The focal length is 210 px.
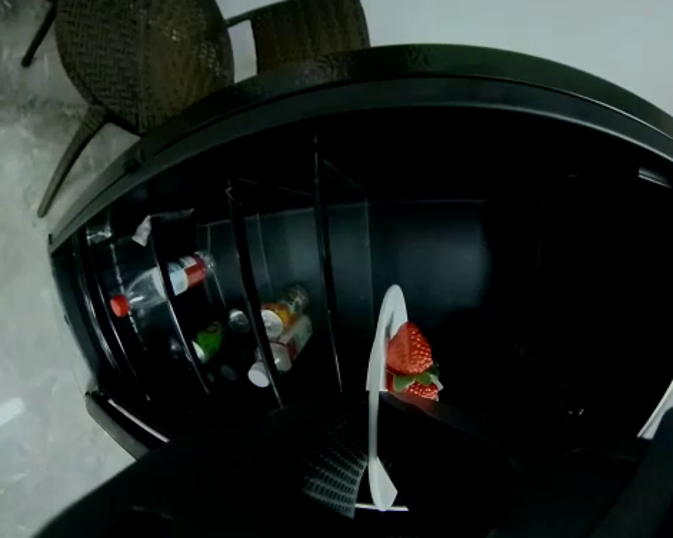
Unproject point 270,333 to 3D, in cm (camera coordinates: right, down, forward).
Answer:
(-12.1, 11.5, 38.0)

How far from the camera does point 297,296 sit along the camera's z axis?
0.431m

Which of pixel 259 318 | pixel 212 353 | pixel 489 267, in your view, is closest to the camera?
pixel 259 318

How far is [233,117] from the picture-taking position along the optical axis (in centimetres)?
10.2

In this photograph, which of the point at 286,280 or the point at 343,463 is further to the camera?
the point at 286,280

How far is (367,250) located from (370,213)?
0.222ft

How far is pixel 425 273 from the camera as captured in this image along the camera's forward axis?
38.0 cm

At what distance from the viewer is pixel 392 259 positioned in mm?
389

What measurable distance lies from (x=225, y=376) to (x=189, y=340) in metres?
0.142

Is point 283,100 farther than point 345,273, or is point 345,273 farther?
point 345,273

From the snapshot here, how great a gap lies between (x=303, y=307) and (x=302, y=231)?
0.500ft

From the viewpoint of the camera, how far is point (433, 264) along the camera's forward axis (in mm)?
374

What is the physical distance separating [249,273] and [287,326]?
237 mm

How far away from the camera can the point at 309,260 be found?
431 mm

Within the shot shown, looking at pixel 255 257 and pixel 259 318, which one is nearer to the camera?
pixel 259 318

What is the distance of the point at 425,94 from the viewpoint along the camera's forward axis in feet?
0.248

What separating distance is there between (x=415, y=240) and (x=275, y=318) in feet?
0.943

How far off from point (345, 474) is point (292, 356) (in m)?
0.338

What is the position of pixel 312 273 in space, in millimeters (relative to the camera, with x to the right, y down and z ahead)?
(-49, 8, 435)

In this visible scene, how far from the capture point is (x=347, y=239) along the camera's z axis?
1.277 ft

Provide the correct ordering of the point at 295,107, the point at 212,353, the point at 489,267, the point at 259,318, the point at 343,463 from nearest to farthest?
the point at 343,463 < the point at 295,107 < the point at 259,318 < the point at 489,267 < the point at 212,353

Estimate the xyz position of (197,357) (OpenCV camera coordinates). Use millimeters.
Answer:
(-191, 115, 259)

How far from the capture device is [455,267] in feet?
1.195
